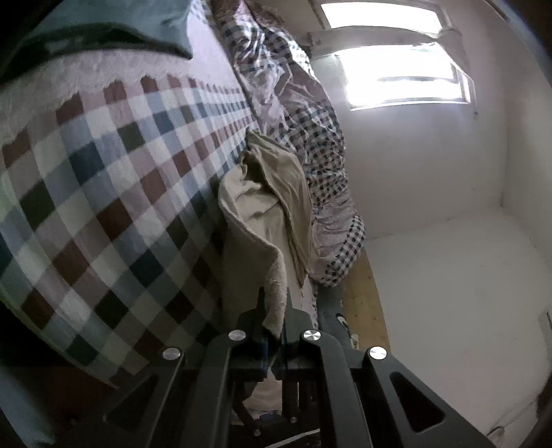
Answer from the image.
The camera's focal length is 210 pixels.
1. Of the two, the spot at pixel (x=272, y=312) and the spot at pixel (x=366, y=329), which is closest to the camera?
Should be the spot at pixel (x=272, y=312).
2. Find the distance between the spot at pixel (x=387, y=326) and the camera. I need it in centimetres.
119.5 cm from the camera.
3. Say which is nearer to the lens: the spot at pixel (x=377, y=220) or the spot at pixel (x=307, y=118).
The spot at pixel (x=307, y=118) is in front.
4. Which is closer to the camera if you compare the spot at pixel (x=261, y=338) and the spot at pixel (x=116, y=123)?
the spot at pixel (x=261, y=338)
